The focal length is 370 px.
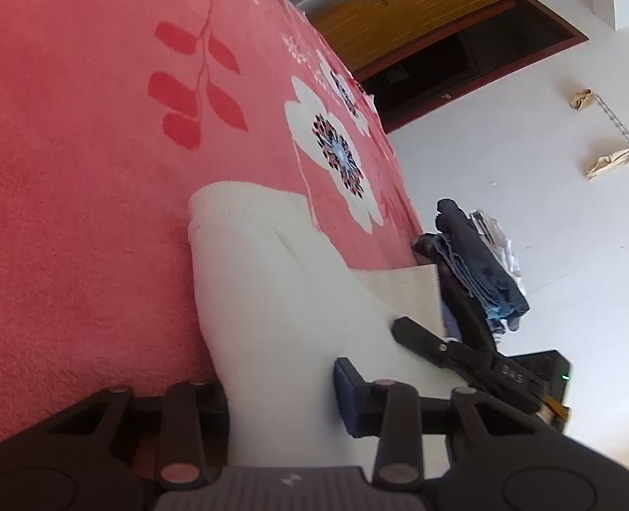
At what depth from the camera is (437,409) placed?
9.3 centimetres

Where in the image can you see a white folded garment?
(277, 297)

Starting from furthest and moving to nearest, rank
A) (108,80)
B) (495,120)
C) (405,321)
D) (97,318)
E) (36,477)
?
(495,120) → (405,321) → (108,80) → (97,318) → (36,477)

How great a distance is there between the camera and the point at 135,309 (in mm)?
116

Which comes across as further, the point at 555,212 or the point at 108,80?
the point at 555,212

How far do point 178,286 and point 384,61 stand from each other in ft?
9.53

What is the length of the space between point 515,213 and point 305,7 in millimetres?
1644

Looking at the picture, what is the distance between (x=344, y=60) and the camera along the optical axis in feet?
7.79

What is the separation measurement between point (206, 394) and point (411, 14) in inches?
105.10

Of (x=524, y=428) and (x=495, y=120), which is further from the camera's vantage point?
(x=495, y=120)

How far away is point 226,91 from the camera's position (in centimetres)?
27.9

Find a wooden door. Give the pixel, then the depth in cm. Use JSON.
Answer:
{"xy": [415, 4], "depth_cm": 196.1}

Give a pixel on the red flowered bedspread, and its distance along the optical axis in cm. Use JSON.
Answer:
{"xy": [14, 186], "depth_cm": 8.9}

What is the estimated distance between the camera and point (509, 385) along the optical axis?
9.05 inches

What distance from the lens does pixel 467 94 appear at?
195.5cm

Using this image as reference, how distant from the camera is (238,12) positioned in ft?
1.35

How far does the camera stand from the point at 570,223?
140.9 cm

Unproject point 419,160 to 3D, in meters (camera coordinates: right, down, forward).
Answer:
(0.589, -0.533, 1.973)

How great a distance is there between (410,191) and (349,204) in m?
1.61

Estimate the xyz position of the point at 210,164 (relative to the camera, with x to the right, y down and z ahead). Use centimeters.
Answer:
(-6.1, -5.5, 20.9)
